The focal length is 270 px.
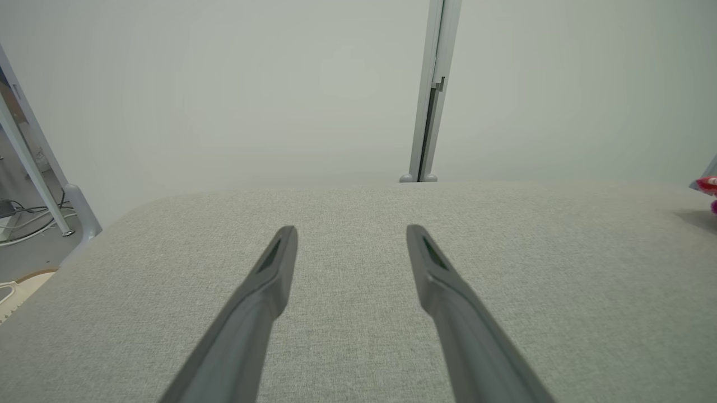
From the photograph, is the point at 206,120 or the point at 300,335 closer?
the point at 300,335

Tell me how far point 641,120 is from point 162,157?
1.392 meters

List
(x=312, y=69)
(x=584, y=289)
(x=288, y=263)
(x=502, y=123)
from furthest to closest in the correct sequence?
(x=502, y=123), (x=312, y=69), (x=584, y=289), (x=288, y=263)

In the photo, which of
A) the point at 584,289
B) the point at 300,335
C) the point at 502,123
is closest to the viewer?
the point at 300,335

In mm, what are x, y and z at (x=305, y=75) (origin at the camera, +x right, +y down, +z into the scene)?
(-135, -337, 661)

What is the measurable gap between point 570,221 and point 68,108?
1094 mm

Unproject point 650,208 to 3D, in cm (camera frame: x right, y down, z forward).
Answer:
(46.1, -0.7, 41.7)

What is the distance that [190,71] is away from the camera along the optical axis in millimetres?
631

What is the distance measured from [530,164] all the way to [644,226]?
1.689 feet

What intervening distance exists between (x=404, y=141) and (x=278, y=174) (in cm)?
37.3

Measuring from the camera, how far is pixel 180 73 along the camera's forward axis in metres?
0.630

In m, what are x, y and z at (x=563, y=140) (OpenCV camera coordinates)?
(0.602, -0.218, 0.800)

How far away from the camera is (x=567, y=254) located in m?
0.303

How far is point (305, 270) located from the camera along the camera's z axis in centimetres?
27.8

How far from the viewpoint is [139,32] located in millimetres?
578

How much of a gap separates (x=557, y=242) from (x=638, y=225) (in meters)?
0.159

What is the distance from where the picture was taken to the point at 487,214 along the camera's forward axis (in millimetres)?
375

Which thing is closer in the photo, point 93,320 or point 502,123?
point 93,320

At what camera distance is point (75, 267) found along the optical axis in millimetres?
299

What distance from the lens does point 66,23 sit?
549 millimetres

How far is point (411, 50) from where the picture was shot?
652 mm

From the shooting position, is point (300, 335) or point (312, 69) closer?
point (300, 335)

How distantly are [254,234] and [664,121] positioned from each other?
3.900 feet
